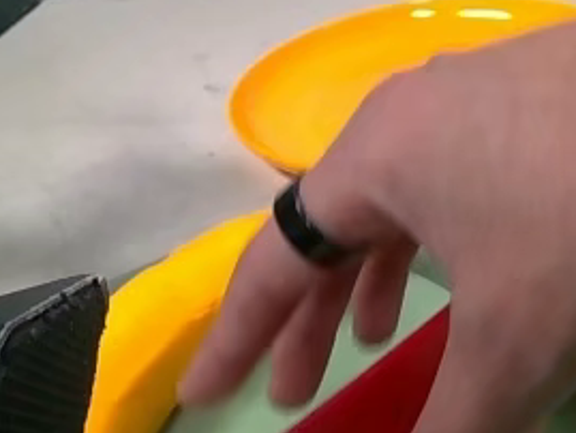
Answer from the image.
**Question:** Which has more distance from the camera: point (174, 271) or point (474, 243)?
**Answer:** point (174, 271)

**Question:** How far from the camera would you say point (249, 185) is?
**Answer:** 0.400 m

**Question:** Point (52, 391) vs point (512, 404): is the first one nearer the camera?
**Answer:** yes

